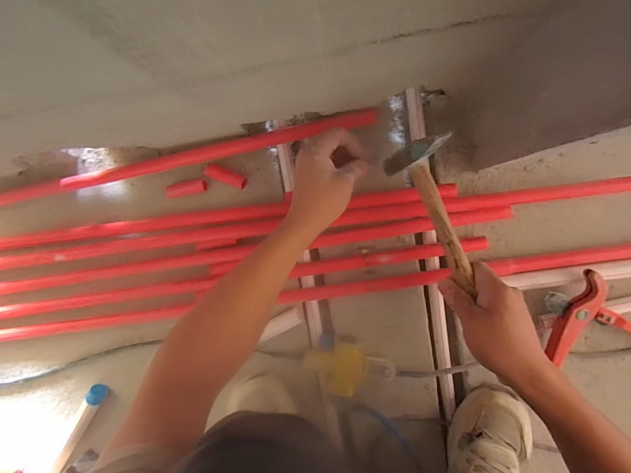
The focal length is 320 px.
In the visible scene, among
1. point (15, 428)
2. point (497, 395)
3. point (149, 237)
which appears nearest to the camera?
point (497, 395)

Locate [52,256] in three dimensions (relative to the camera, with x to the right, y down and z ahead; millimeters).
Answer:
(-406, 32, 500)

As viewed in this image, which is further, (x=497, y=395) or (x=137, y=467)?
(x=497, y=395)

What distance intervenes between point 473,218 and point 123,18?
1.380 feet

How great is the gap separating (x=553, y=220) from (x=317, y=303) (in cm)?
36.4

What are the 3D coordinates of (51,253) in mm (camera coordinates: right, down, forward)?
(-408, 28, 500)

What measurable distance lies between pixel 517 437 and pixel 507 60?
0.487 metres

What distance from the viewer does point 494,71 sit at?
35.5 cm

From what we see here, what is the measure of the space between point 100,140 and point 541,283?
62.5 cm

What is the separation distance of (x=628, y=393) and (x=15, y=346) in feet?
3.272

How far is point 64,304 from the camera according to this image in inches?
20.99

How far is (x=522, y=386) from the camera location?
314 mm

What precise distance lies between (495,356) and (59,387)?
0.693m

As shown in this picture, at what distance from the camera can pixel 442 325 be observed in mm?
492

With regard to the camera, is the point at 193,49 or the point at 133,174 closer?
the point at 193,49

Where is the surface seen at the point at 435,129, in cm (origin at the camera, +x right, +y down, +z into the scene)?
(17.3, -15.3, 46.5)

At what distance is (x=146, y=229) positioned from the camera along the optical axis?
508 millimetres

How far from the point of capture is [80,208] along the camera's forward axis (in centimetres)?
53.2

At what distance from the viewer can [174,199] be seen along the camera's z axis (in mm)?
493

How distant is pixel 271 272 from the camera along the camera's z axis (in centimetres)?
36.1

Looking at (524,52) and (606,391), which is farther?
(606,391)

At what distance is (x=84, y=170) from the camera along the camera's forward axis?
1.697 feet

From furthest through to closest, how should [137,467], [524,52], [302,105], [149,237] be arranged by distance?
[149,237]
[302,105]
[524,52]
[137,467]
